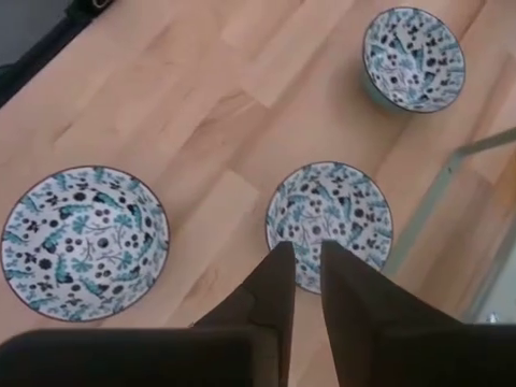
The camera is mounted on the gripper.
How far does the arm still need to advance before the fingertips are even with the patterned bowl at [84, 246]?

I'd say 17.6 cm.

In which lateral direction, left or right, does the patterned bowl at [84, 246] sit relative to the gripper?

Left.

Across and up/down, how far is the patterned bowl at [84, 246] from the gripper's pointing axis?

You'd move 18.1 cm to the left and 9.5 cm down.

